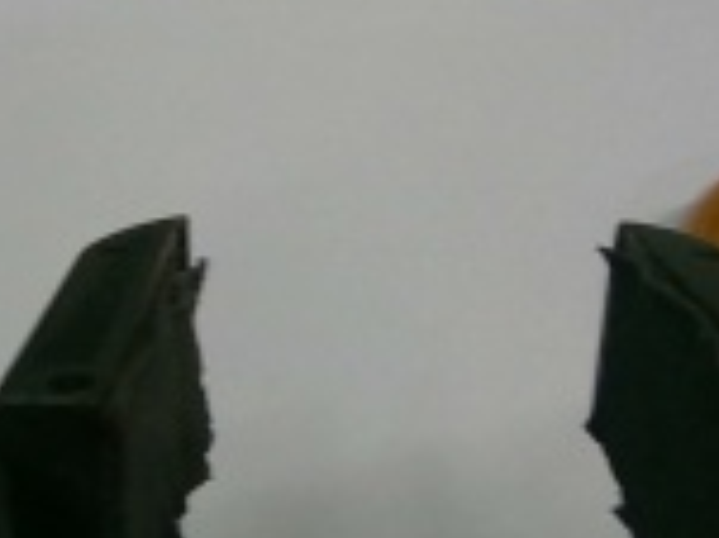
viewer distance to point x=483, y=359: 20 cm
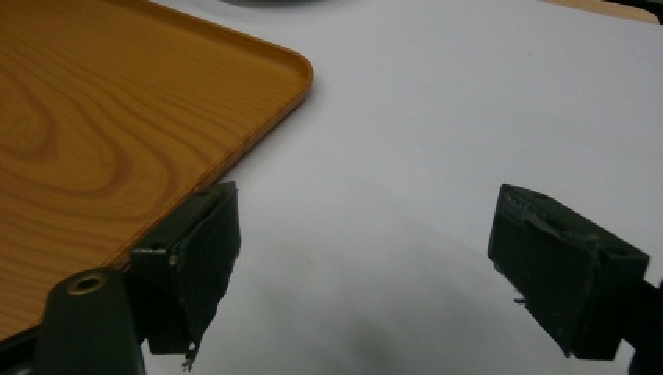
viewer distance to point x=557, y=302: 7 cm
